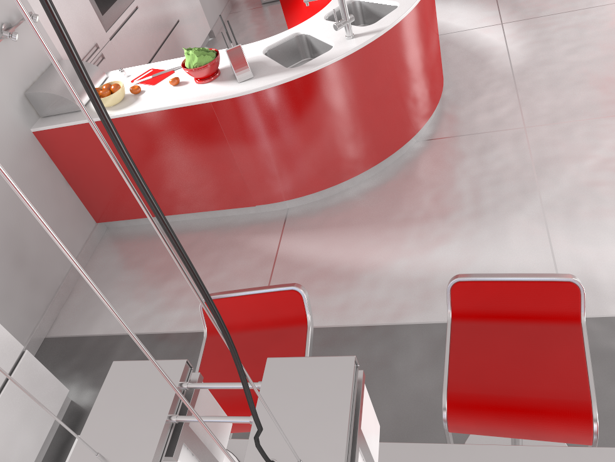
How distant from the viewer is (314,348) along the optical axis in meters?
2.75

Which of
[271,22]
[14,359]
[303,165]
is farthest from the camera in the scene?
[271,22]

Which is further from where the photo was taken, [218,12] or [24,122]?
[218,12]

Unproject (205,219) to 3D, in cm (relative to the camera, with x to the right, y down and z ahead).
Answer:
(-69, -8, 375)

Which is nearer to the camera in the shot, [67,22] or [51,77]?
[51,77]

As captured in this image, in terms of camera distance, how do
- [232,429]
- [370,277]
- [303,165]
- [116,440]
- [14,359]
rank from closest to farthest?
[116,440], [232,429], [14,359], [370,277], [303,165]

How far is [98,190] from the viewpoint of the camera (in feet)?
12.0

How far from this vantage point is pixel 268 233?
3.47 meters

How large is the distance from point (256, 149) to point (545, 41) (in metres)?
2.51

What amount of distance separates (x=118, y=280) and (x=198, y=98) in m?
1.28

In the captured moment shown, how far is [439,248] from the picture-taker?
9.86ft

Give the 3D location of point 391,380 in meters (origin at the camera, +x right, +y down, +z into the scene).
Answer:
(0.38, 0.68, 2.51)

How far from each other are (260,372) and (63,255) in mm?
2251

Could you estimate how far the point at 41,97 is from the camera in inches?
132

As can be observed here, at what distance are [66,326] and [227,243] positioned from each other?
42.5 inches

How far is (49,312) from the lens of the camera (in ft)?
11.0

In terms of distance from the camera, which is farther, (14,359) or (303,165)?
(303,165)

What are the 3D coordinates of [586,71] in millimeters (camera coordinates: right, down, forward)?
(1914, -1094, 3819)

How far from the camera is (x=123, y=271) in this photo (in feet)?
11.7

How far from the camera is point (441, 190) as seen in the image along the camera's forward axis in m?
3.33

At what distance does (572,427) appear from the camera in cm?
147

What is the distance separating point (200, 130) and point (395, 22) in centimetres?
126

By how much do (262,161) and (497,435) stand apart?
7.06ft
